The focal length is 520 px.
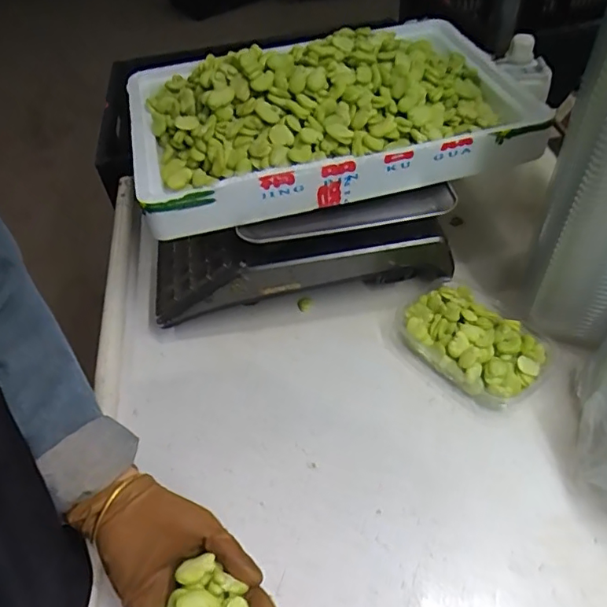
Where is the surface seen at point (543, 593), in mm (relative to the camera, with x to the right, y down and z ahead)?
(194, 234, 424)

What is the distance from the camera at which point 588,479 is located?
444mm

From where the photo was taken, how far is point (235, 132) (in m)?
0.539

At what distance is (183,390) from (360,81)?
38.1cm

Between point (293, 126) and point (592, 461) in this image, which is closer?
point (592, 461)

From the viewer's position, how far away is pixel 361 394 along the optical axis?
55.2cm

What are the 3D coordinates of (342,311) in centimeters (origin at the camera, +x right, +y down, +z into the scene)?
(4.7, 1.0, 63.3)

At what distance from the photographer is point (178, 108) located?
1.897 feet

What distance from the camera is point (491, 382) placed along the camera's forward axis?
517mm

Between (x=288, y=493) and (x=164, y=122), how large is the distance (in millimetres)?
412

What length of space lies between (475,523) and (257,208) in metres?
0.353

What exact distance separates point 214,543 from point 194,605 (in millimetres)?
41

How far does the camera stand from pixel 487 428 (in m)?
0.514

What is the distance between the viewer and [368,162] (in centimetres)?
51.5

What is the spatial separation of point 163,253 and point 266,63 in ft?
0.827

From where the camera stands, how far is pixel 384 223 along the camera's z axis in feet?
1.784

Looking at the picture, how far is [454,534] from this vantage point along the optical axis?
459mm

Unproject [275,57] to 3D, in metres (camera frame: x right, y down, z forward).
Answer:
(-0.029, -0.254, 0.542)

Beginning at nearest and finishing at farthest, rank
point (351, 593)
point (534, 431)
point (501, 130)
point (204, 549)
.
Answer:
point (204, 549) → point (351, 593) → point (534, 431) → point (501, 130)

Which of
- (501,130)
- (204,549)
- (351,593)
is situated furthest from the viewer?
(501,130)

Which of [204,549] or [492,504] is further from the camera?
[492,504]

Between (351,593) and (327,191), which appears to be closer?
(351,593)

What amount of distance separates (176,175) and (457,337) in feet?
1.102
